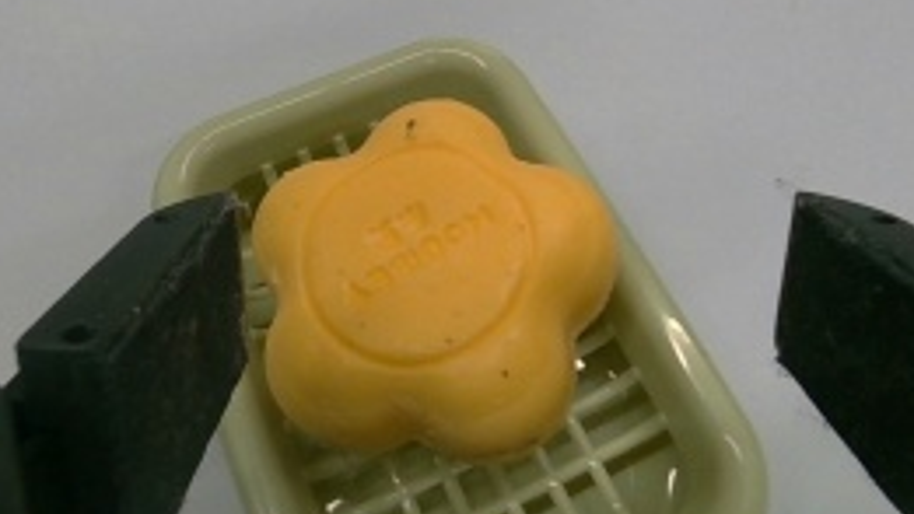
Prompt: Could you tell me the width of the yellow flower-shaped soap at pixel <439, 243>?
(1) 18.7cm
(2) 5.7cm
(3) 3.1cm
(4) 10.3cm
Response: 2

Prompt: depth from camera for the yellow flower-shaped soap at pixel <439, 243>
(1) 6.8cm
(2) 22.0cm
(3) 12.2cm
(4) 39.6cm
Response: 3

